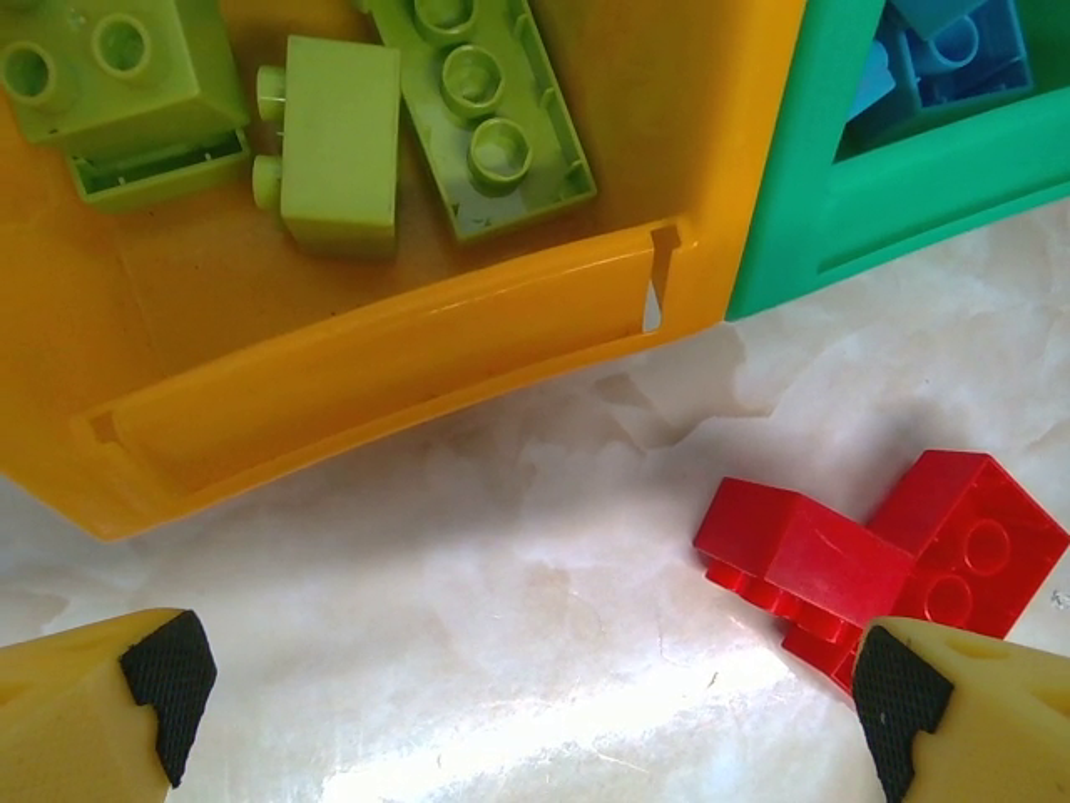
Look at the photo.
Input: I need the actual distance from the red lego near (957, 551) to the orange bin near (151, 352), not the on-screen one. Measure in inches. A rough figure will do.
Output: 7 in
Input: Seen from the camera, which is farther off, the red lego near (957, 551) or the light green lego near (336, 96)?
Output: the red lego
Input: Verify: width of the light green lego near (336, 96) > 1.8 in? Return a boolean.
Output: false
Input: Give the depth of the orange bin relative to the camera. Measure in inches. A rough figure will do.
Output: 5 in
